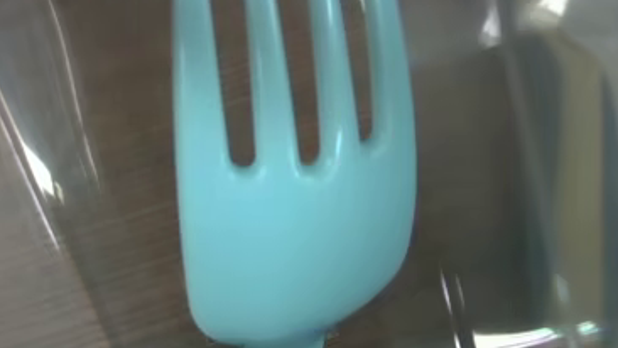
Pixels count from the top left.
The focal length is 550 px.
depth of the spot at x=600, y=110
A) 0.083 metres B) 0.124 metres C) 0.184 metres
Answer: C
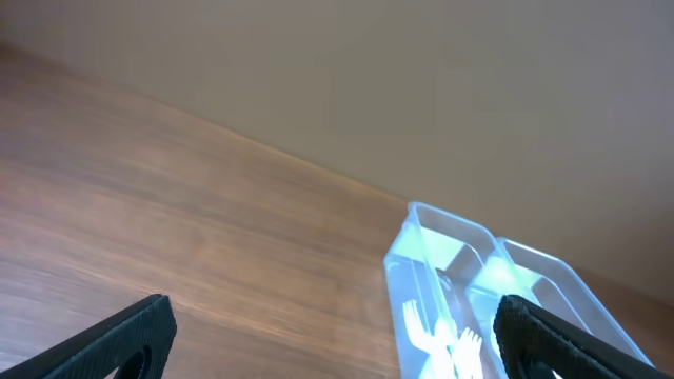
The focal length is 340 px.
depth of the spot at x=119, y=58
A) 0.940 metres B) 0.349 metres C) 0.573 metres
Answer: C
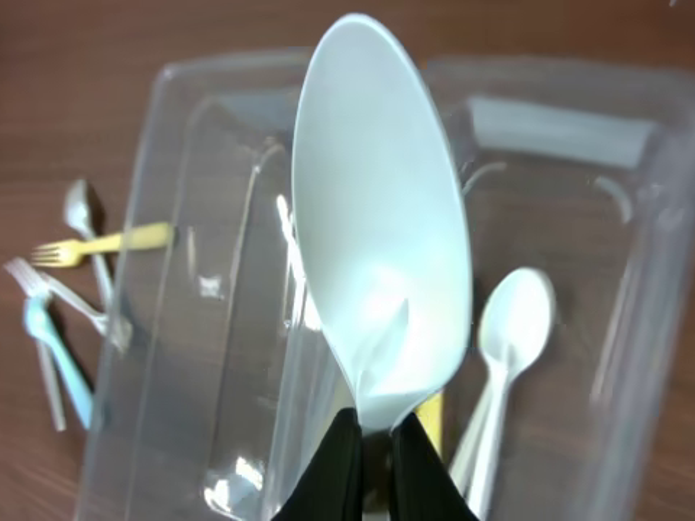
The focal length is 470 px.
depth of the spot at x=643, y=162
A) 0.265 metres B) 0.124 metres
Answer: A
